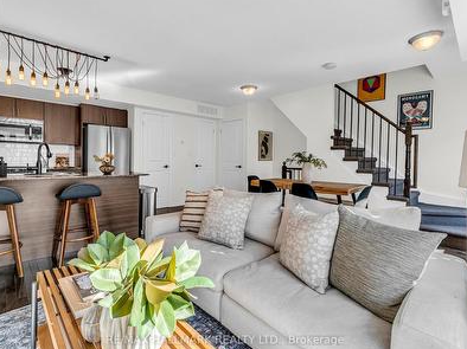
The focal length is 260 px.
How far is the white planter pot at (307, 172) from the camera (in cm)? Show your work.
Edge pixels: (307, 162), (306, 183)
Actual span ≈ 31.1 cm
Span in pixels = √((307 - 306)² + (183 - 162)²) = 21 px
Distance = focal length · actual span / span in pixels = 260 · 31.1 / 21 = 385.0 cm
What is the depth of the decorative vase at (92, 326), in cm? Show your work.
Edge pixels: (93, 303), (90, 343)
Actual span ≈ 14.7 cm
Span in pixels = √((93 - 90)² + (343 - 303)²) = 40 px
Distance = focal length · actual span / span in pixels = 260 · 14.7 / 40 = 95.5 cm
